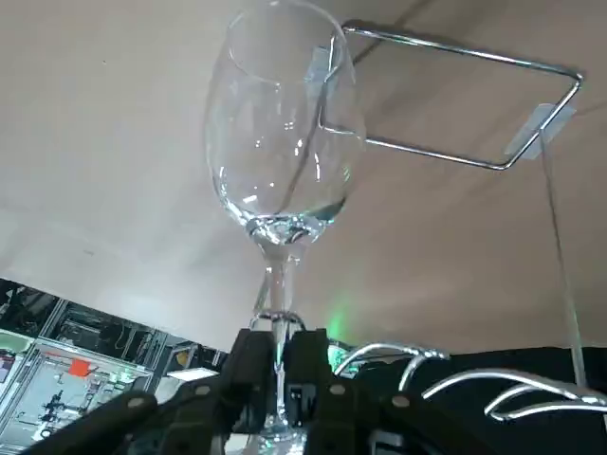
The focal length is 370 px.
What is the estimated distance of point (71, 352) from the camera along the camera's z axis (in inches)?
186.24

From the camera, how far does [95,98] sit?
42.3 cm

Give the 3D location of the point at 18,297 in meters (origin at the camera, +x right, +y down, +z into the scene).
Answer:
(-3.650, 0.834, 4.609)

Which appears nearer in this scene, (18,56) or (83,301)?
(18,56)

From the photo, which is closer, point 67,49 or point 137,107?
point 67,49

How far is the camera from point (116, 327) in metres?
5.08

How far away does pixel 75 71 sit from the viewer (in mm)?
394

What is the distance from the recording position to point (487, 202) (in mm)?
434

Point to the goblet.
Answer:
(280, 153)

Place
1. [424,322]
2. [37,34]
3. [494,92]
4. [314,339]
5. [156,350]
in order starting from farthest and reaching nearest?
[156,350] > [424,322] > [37,34] > [494,92] > [314,339]

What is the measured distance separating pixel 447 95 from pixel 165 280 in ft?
2.80

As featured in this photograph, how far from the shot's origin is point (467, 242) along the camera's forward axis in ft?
1.69

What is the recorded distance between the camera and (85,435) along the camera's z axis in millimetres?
82

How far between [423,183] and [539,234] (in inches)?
6.87

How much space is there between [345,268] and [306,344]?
54.3 cm

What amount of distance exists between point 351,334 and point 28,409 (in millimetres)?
5668

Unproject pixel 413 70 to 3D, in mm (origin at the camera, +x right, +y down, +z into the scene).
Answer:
(91, -138, 312)

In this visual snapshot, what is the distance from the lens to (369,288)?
72.3 cm
